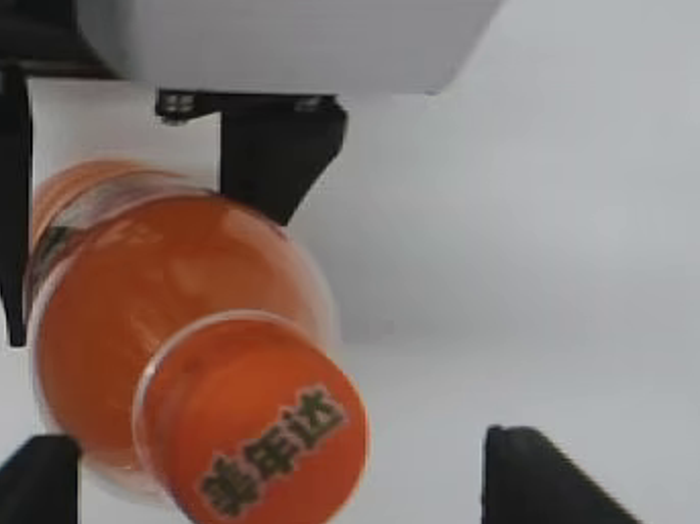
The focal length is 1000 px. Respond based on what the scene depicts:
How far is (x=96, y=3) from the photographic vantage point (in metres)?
0.17

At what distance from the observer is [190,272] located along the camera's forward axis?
6.78 inches

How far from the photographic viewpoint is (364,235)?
0.39m

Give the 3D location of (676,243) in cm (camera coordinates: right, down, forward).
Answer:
(13.6, -0.7, 43.0)

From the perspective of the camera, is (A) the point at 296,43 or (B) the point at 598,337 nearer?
(A) the point at 296,43

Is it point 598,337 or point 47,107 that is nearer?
point 47,107

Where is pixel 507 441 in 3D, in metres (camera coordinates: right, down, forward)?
(0.018, 0.020, 0.114)

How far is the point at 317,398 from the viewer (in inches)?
5.48

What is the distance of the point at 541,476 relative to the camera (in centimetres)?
10.4

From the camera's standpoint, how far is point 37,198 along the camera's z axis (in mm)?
321

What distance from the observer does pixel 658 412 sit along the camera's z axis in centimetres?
43.6

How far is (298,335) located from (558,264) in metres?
0.28

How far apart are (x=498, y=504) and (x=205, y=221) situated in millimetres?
95

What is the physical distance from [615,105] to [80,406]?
0.31 metres

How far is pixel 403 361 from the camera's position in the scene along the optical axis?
15.67 inches

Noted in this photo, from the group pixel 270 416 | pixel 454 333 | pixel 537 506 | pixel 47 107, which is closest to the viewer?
pixel 537 506

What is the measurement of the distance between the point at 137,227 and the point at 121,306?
0.02 meters

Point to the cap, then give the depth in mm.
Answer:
(258, 443), 136 mm
